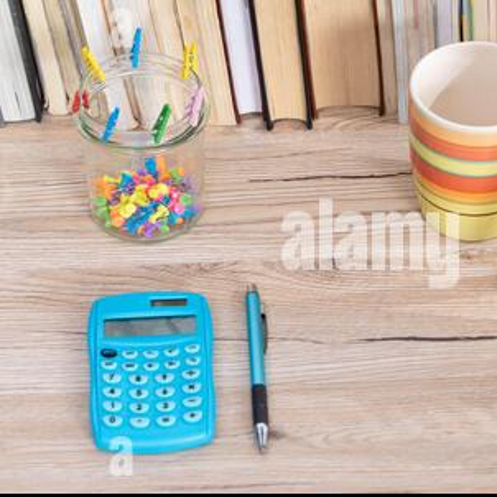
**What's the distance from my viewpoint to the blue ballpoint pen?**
1.40 m

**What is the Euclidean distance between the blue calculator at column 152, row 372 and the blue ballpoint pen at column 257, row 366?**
0.07 m

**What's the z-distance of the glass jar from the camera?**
1.50 m

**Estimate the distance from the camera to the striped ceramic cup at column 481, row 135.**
1.40 m

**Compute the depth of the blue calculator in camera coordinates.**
1.39 m

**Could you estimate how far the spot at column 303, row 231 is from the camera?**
1.49 m

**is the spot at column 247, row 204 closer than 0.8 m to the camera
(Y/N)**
N

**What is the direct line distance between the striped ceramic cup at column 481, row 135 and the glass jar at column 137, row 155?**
0.26 m

